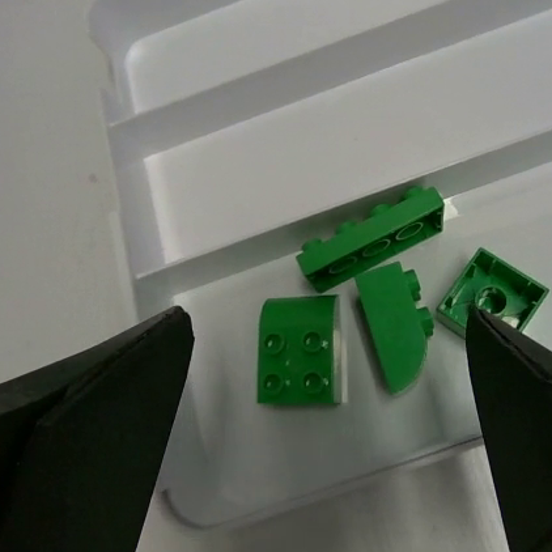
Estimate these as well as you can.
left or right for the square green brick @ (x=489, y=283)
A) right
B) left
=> A
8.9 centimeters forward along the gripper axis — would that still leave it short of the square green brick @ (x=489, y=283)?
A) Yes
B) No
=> B
